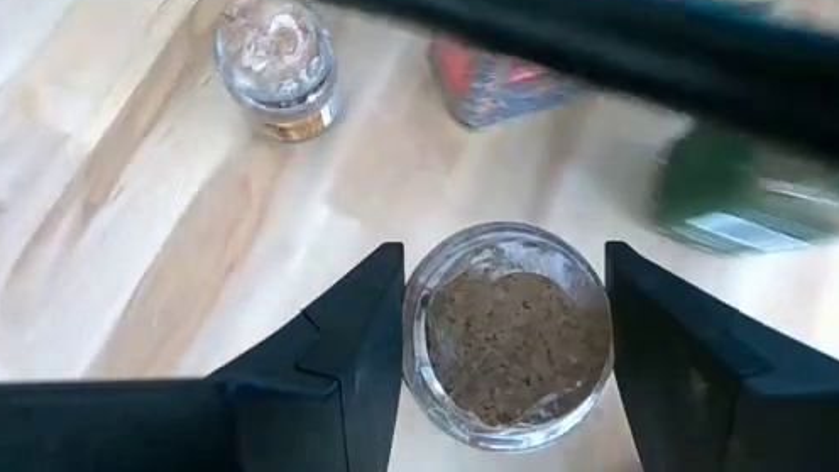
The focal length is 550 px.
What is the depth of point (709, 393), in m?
0.065
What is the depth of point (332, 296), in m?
0.080
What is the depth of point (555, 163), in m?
0.242
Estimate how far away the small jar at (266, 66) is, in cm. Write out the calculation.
Actual size ≈ 3.9 cm
Opposite edges: (218, 69), (336, 63)
Size in pixels = √((336 − 218)² + (69 − 63)²) = 118 px
Distance = focal length × actual size ÷ size in pixels = 550 × 3.9 ÷ 118 = 18.2 cm
